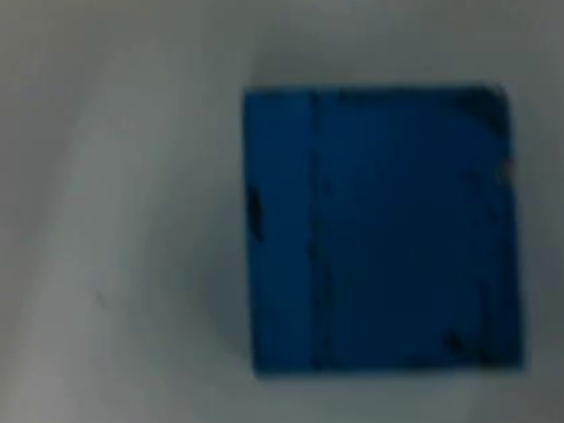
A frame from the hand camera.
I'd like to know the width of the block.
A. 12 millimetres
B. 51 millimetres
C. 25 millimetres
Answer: B
